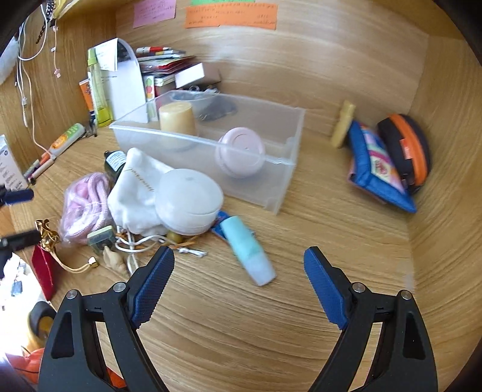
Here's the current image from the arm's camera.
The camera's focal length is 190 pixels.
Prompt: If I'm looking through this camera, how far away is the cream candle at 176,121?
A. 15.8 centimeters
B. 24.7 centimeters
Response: B. 24.7 centimeters

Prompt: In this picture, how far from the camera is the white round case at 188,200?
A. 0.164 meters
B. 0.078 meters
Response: A. 0.164 meters

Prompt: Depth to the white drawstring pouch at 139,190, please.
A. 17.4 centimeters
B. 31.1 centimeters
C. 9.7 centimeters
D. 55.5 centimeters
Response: A. 17.4 centimeters

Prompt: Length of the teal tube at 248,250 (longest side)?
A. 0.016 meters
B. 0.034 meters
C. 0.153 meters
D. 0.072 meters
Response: D. 0.072 meters

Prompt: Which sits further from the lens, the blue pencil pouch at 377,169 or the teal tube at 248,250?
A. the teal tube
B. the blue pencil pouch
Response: B. the blue pencil pouch

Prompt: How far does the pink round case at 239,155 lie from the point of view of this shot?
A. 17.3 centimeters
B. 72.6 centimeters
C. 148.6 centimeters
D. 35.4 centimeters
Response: A. 17.3 centimeters

